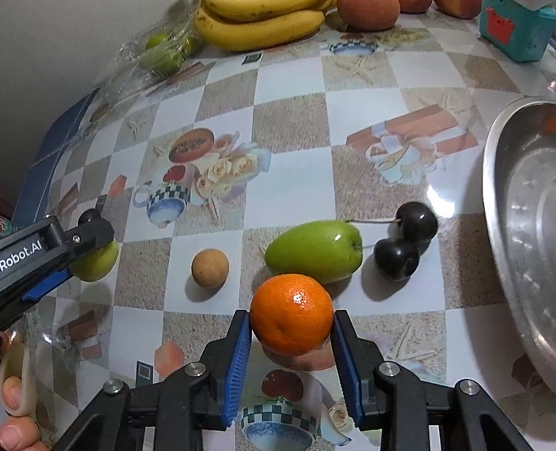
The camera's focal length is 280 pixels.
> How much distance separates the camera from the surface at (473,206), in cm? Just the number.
15.1
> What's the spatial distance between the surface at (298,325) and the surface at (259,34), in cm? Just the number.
30.8
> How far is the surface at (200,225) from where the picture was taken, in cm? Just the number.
21.2
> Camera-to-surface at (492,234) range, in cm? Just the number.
11.3
